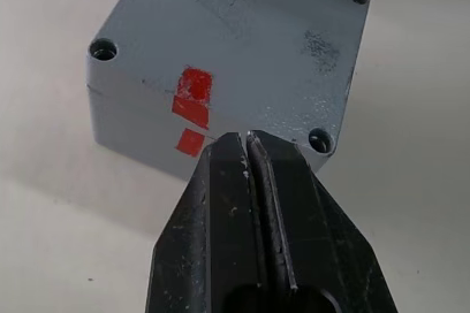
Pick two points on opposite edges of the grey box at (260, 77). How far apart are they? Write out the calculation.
Real span ≈ 7.6 cm
Endpoints: (109, 16), (344, 112)
Span in the image = √((344 − 109)² + (112 − 16)²) = 254 px
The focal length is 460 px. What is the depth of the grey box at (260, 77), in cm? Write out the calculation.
Distance from the camera = focal length × real span ÷ span in the image = 460 × 7.6 ÷ 254 = 13.8 cm
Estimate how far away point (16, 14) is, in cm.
19.4
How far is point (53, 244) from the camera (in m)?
0.153
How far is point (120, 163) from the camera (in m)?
0.171
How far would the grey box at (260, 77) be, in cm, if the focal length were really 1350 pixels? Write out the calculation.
Distance from the camera = focal length × real span ÷ span in the image = 1350 × 7.6 ÷ 254 = 40.4 cm
